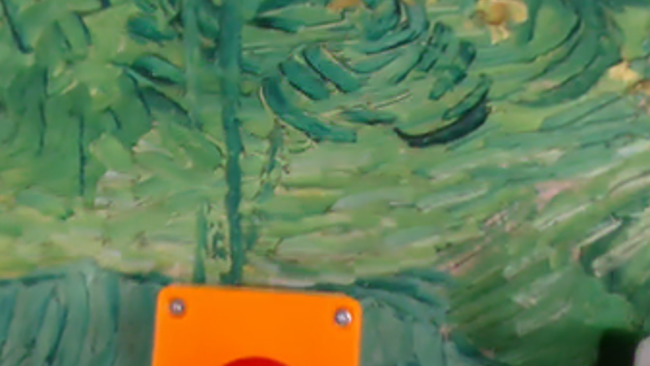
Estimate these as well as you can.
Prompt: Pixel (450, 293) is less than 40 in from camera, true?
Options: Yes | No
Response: Yes

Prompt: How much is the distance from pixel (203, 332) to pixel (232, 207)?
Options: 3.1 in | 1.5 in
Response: 3.1 in

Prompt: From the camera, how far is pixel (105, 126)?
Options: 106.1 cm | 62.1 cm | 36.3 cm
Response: 36.3 cm

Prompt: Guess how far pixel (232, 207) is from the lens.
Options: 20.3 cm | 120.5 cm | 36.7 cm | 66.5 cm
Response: 36.7 cm

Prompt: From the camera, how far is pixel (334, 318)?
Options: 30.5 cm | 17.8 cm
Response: 30.5 cm

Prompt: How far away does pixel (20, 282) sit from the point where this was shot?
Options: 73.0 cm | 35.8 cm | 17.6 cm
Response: 35.8 cm

